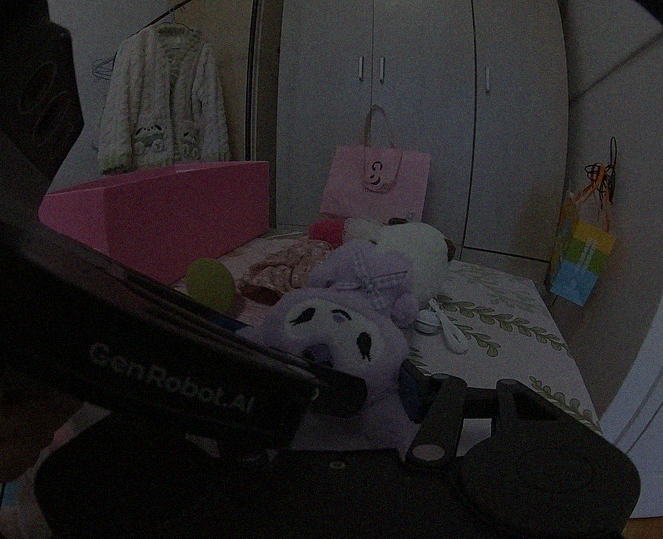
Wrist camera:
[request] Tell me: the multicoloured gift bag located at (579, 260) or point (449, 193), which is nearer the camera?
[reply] the multicoloured gift bag located at (579, 260)
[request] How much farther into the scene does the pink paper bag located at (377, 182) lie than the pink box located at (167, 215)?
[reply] around 0.641 meters
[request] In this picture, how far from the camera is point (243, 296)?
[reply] around 0.266 meters
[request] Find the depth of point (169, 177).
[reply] around 0.249 meters
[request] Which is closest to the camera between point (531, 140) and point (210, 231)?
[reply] point (210, 231)
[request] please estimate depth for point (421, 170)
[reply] around 0.856 meters
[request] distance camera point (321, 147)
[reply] around 1.011 meters
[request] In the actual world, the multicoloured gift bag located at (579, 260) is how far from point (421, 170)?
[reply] around 0.529 meters
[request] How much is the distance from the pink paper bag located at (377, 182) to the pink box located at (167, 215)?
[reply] around 0.752 meters
